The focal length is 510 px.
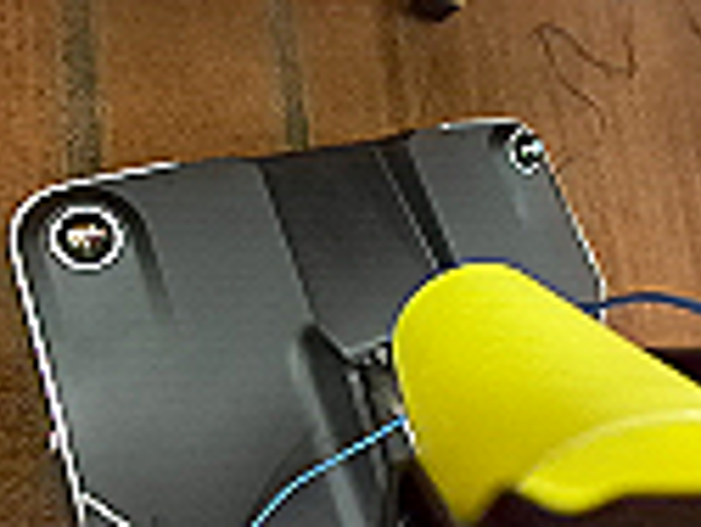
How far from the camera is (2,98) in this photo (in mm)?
672

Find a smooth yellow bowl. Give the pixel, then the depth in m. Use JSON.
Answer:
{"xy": [546, 400], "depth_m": 0.113}

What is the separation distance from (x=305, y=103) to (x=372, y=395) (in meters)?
0.598

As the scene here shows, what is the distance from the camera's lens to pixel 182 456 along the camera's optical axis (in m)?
0.401

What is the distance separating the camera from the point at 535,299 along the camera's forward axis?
155mm

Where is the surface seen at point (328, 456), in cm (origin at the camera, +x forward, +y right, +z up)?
(44.0, -2.0, -16.8)

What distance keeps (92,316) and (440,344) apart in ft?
1.126

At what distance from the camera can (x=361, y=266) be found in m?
0.516

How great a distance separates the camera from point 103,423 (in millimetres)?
388

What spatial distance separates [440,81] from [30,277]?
2.777 ft

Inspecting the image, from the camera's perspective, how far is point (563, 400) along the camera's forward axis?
0.110 meters

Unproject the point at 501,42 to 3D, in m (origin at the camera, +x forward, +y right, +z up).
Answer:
(1.103, 0.327, 0.480)

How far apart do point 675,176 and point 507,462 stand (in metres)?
1.377

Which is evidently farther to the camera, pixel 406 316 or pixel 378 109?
pixel 378 109

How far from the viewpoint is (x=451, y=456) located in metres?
0.124

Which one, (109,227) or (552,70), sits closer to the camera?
(109,227)

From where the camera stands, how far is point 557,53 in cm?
114.2
